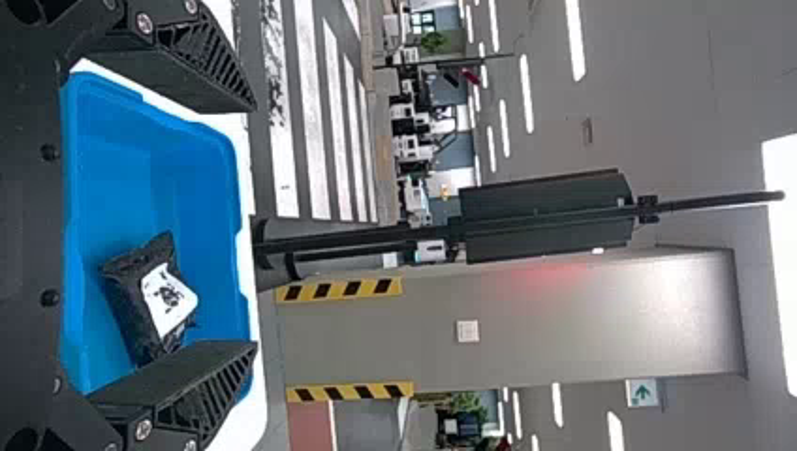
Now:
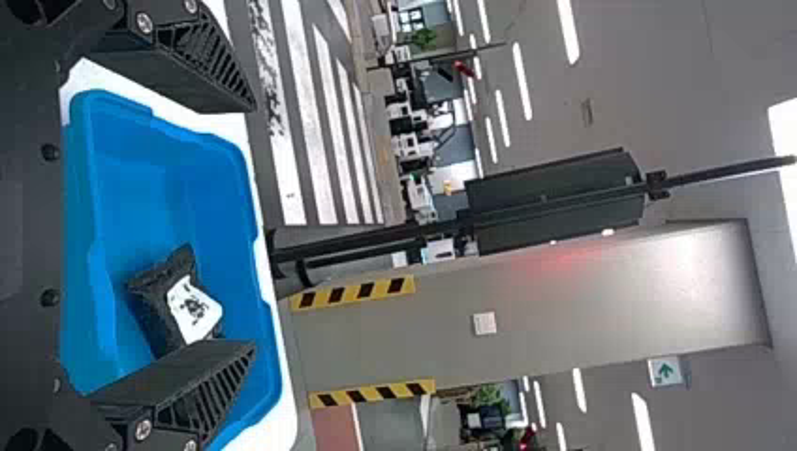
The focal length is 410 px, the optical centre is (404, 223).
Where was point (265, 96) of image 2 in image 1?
[269, 87]
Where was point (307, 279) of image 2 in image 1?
[295, 272]
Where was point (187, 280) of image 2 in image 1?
[164, 268]
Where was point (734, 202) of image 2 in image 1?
[721, 231]
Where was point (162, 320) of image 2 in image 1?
[134, 306]
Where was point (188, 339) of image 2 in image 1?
[160, 326]
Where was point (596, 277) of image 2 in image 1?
[582, 294]
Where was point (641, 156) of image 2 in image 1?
[637, 179]
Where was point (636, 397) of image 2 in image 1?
[611, 416]
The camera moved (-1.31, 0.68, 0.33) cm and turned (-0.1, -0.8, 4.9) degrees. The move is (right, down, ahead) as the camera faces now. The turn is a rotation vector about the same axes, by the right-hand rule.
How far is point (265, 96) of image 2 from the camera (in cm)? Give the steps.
Match in image 1: (269, 87)
Lens distortion: small
With the camera's turn undone = (269, 87) rotated by (0.1, 0.8, -4.9) degrees = (264, 99)
Shift in y = 99 - 96 = 3 px, too small to triangulate
Depth ≈ 275.1 cm
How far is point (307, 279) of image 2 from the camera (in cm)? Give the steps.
Match in image 1: (295, 272)
Lens distortion: small
With the camera's turn undone = (295, 272) rotated by (0.1, 0.8, -4.9) degrees = (306, 280)
Shift in x = 306 - 307 = -1 px, too small to triangulate
Depth ≈ 291.6 cm
